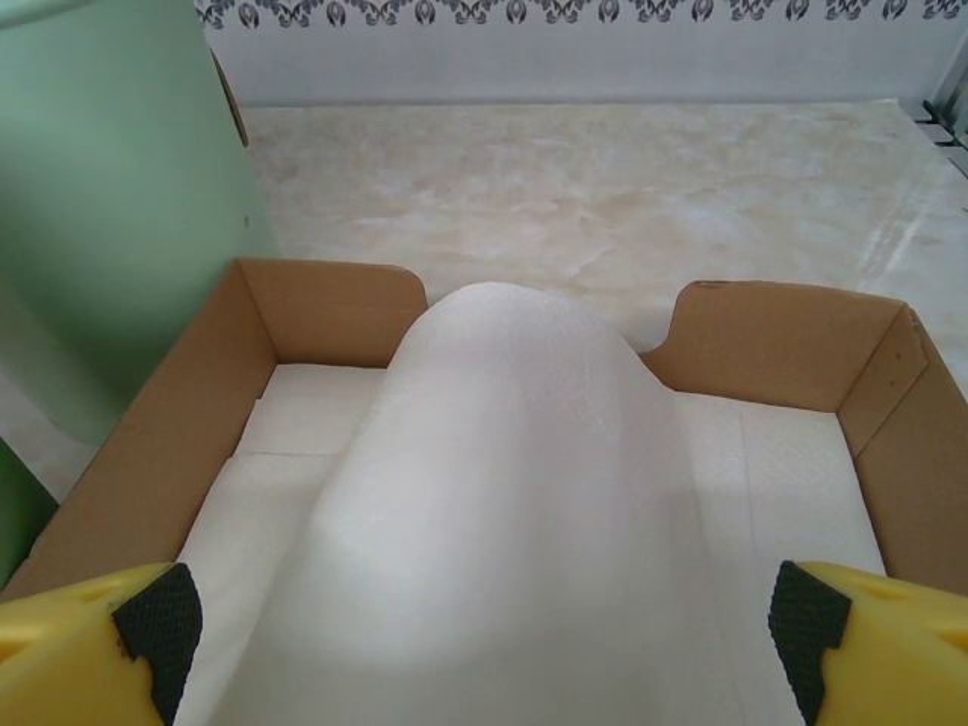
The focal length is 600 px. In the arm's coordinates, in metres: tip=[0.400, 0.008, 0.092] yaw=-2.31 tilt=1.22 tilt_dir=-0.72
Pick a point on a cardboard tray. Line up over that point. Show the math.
Cardboard tray: at (165, 424)
Where the gripper would land: (500, 723)
Error right in the image ≈ -0.095 m
Error up in the image ≈ 0.068 m
Image right, in the arm's axes = (cos(yaw), sin(yaw)) = (cos(-2.31), sin(-2.31)) = (-0.674, -0.739)
Image up, in the arm's axes = (-sin(yaw), cos(yaw)) = (0.739, -0.674)
Move = error right · image right + error up · image up = -0.095 · (-0.674, -0.739) + 0.068 · (0.739, -0.674) = (0.114, 0.024) m
Goal = tip + move = (0.400, 0.008) + (0.114, 0.024) = (0.514, 0.032) m
Distance to move = √(0.114² + 0.024²) = 0.116 m
Lined up before moving (within 0.02 m)? 0.116 ≥ 0.02, so no
